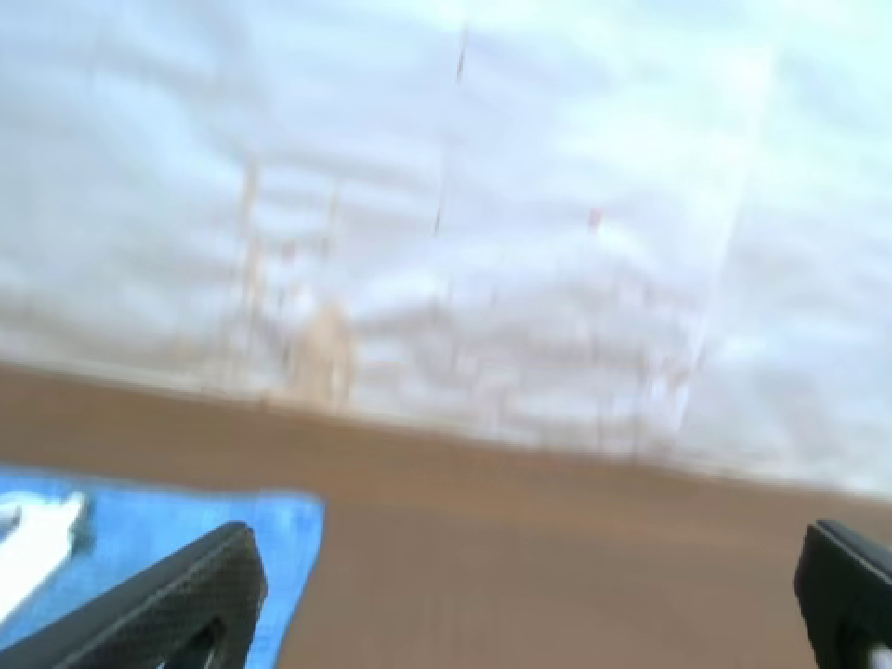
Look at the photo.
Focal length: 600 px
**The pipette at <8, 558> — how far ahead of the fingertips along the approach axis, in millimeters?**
Approx. 156 millimeters

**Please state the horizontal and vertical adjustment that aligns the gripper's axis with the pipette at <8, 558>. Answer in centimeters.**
Left by 29.6 centimeters, down by 18.8 centimeters

